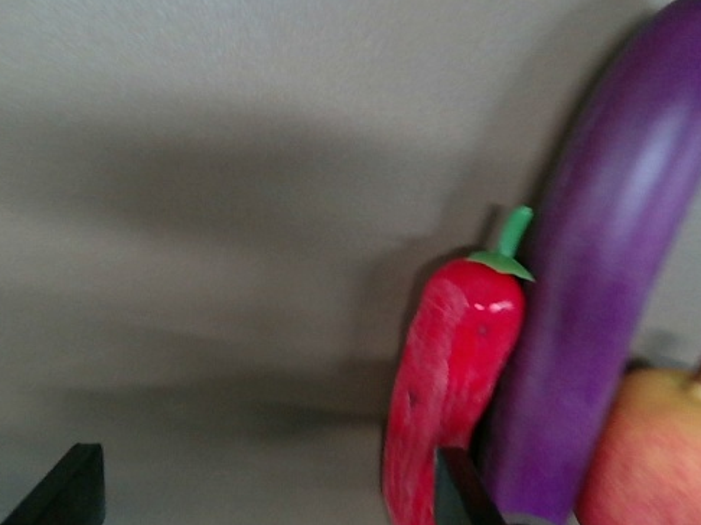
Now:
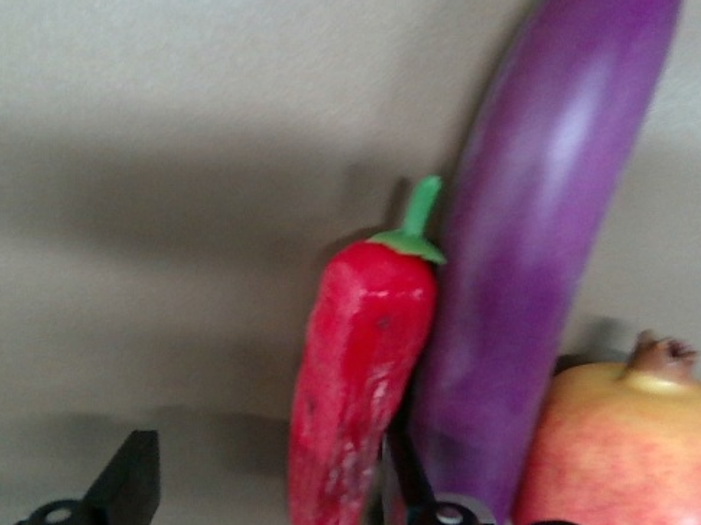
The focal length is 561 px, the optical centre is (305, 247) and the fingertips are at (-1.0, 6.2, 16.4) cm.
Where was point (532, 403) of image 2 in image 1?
[610, 400]
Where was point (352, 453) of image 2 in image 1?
[449, 439]
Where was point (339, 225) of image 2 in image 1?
[437, 244]
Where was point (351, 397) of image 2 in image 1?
[452, 392]
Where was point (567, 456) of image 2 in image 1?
[634, 454]
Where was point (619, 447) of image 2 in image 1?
[682, 453]
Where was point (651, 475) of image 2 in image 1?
out of view
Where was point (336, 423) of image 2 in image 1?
[438, 414]
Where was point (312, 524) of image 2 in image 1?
[410, 497]
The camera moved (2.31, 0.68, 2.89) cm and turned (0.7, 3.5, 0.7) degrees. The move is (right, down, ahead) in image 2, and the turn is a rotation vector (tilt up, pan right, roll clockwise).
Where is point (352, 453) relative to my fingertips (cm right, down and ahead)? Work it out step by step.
In image 1: (449, 439)
Lens distortion: small
Without the rotation = (449, 439) rotated by (-0.7, -3.5, -0.7) degrees = (416, 442)
Parallax in x = 416 − 352 = 64 px
Pixels from centre = 416 − 305 = 111 px
Depth = (focal length × move right − pixels from centre × move ahead) / parallax = (561 × 2.31 − 111 × 2.89) / 64 = (1295.91 − 320.79) / 64 = 975.12 / 64 = 15.2 cm
Right of the camera = (x − centre x) × depth / focal length = (352 − 305) × 15.2 / 561 = 1.3 cm
Down from the camera = (y − centre y) × depth / focal length = (453 − 247) × 15.2 / 561 = 5.6 cm
From the fingertips = (right, down, depth) − fingertips = (1.3, 5.6, 15.2) − (-1.0, 6.2, 16.4) = (2.3, -0.6, -1.2) cm
Between the fingers? maybe
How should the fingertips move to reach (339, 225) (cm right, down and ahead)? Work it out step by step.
In image 1: (437, 244)
Lens distortion: small
Without the rotation = (437, 244) rotated by (-0.7, -3.5, -0.7) degrees = (401, 249)
Parallax in x = 401 − 339 = 62 px
Pixels from centre = 401 − 305 = 96 px
Depth = (focal length × move right − pixels from centre × move ahead) / parallax = (561 × 2.31 − 96 × 2.89) / 62 = (1295.91 − 277.44) / 62 = 1018.47 / 62 = 16.4 cm
Right of the camera = (x − centre x) × depth / focal length = (339 − 305) × 16.4 / 561 = 1.0 cm
Down from the camera = (y − centre y) × depth / focal length = (225 − 247) × 16.4 / 561 = -0.6 cm
From the fingertips = (right, down, depth) − fingertips = (1.0, -0.6, 16.4) − (-1.0, 6.2, 16.4) = (2.0, -6.8, 0.0) cm
Between the fingers? no
